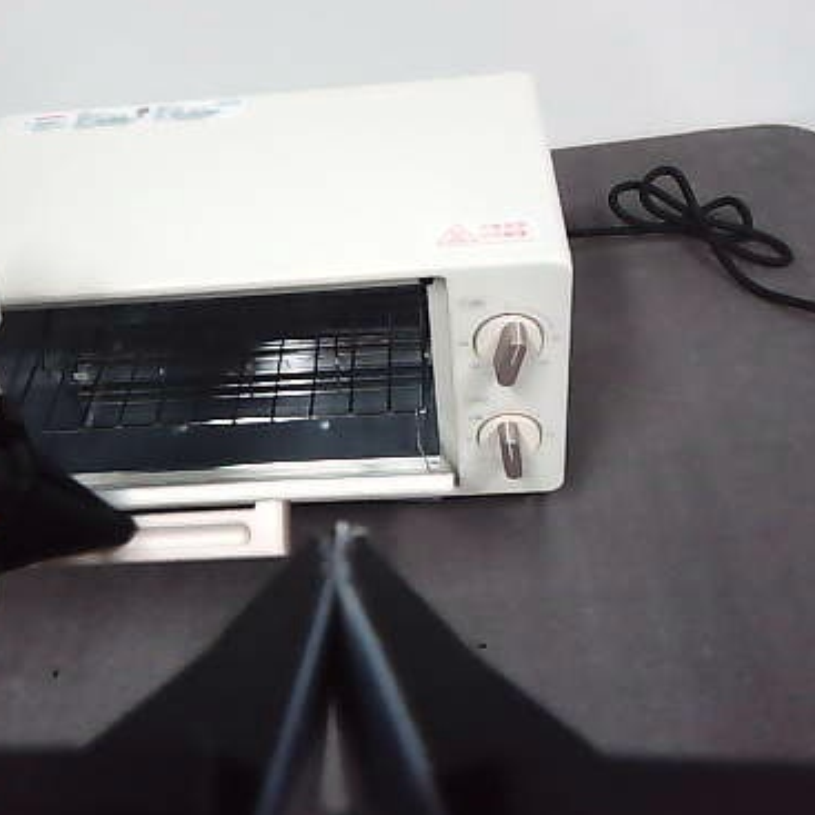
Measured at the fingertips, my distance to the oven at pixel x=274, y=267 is 39 centimetres.
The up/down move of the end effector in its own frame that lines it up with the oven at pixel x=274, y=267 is 7 centimetres down.
